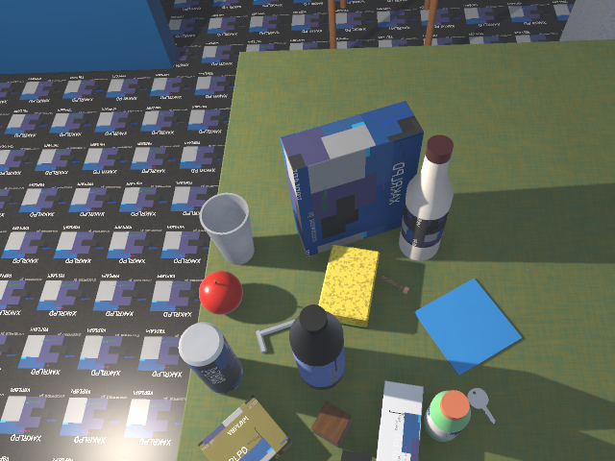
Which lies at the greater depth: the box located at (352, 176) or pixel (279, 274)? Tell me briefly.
Pixel (279, 274), by depth.

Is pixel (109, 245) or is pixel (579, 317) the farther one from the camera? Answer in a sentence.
I'd go with pixel (109, 245).

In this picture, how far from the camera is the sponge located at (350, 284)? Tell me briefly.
About 734 millimeters.

